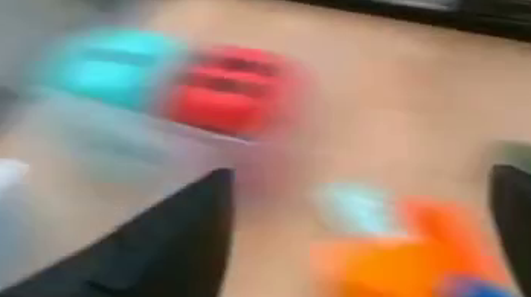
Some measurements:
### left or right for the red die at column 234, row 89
left

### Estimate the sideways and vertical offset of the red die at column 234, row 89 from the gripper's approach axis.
left 0.062 m; down 0.048 m

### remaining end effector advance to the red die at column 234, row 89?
roughly 0.203 m

